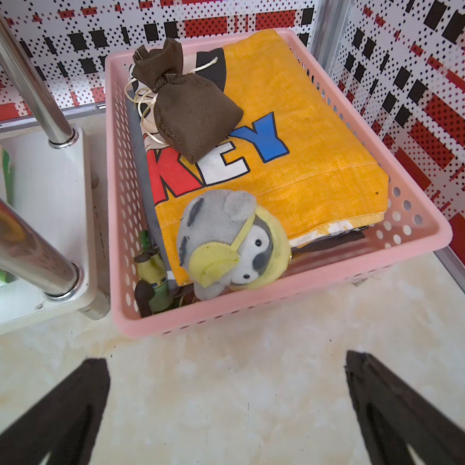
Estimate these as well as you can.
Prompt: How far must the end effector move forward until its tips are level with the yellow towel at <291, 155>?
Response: 18.8 cm

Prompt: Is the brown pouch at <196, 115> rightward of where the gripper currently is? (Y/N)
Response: N

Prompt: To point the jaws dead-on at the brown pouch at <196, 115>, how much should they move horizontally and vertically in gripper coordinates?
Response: Left 3.0 cm, up 6.8 cm

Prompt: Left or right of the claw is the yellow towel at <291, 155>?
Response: Right

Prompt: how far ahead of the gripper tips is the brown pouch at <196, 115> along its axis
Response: 20.2 cm

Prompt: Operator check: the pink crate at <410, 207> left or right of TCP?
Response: Right

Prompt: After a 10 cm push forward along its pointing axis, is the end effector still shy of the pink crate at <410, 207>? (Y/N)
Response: Y

